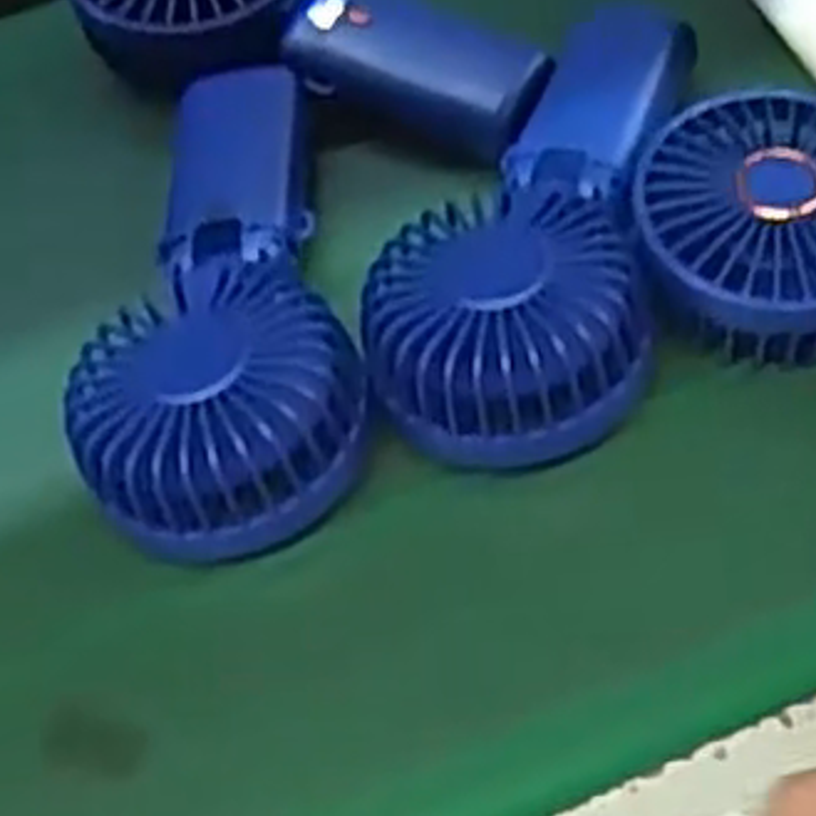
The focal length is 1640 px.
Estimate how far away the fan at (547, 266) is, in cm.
52.5
